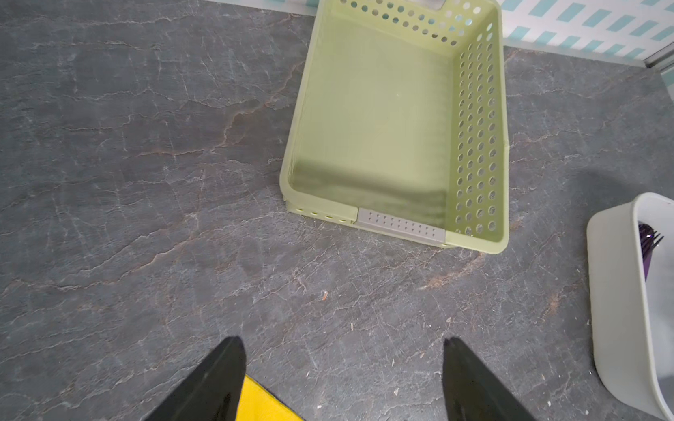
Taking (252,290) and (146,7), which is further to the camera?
(146,7)

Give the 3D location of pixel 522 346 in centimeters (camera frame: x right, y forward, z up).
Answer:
(21.5, 31.7, -14.7)

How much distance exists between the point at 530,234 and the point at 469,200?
12.5 centimetres

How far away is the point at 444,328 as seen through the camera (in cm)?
30.1

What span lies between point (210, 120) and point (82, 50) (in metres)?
0.142

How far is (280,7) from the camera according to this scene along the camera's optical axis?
1.213 feet

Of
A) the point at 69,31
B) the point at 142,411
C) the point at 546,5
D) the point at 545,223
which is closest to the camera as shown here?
the point at 142,411

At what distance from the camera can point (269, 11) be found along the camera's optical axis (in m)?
0.337

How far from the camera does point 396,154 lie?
0.330 metres

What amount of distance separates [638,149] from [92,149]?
772 mm

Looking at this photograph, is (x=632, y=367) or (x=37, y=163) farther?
(x=632, y=367)

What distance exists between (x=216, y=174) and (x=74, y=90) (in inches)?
6.09

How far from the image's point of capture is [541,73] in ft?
1.433

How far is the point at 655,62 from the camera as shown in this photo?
546mm

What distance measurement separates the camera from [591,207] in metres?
0.391

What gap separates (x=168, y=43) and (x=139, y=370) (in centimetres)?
30.6

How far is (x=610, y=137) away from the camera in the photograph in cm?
44.0

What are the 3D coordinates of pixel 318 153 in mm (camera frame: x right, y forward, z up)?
(-21, 307, 61)

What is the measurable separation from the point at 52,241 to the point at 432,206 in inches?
14.64

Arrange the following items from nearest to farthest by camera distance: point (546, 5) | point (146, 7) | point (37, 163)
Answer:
point (37, 163), point (146, 7), point (546, 5)

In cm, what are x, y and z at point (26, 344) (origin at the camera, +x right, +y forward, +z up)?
(-24.2, 22.1, -9.7)

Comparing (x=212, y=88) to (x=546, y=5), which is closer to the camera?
(x=212, y=88)

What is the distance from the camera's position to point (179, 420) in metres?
0.063
